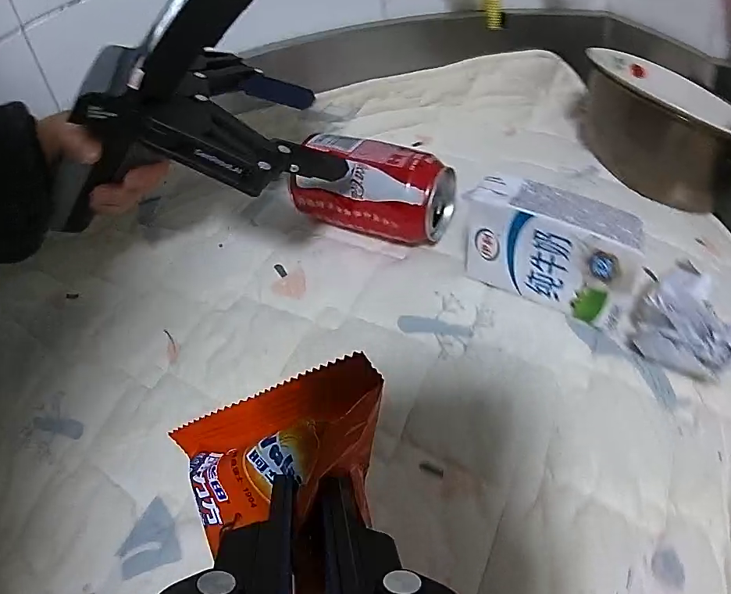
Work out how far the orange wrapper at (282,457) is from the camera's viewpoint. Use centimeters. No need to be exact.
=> About 12 centimeters.
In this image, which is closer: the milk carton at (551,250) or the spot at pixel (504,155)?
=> The milk carton at (551,250).
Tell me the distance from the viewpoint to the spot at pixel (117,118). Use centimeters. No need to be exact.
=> About 23 centimeters.
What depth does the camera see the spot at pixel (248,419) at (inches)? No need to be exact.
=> About 5 inches.
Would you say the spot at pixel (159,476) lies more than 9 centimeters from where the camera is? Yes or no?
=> Yes.
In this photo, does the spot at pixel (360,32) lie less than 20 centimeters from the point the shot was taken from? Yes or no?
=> No.
